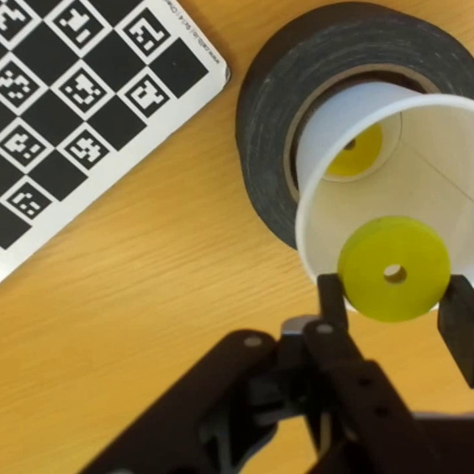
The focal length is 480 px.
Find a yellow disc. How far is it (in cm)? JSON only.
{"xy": [392, 257], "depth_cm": 14.8}
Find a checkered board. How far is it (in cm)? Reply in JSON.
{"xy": [41, 89], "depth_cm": 21.7}
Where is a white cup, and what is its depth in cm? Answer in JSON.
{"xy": [448, 176], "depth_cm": 22.1}
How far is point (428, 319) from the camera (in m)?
0.354
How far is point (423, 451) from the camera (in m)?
0.076
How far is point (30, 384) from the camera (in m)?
0.321
